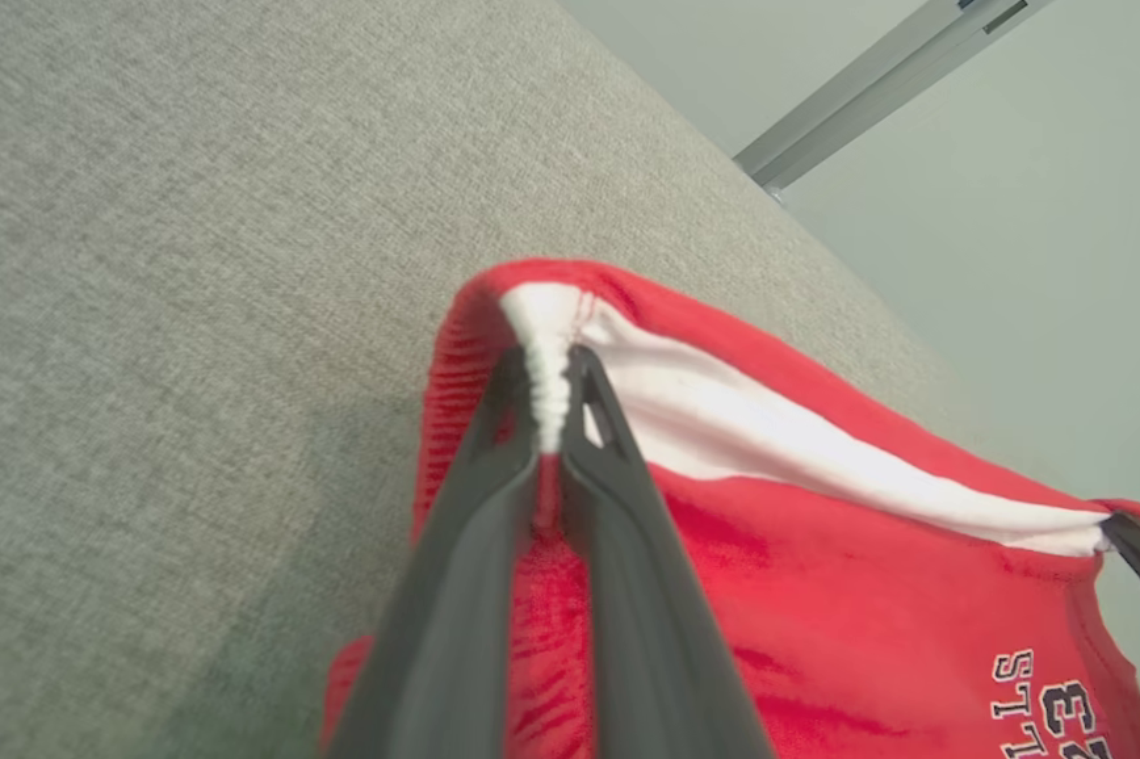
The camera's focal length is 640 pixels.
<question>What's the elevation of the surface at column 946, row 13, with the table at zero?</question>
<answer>Approx. 0.06 metres.</answer>
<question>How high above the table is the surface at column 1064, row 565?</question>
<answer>Approx. 0.02 metres.</answer>
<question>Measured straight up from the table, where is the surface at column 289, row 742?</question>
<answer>Approx. 0.00 metres.</answer>
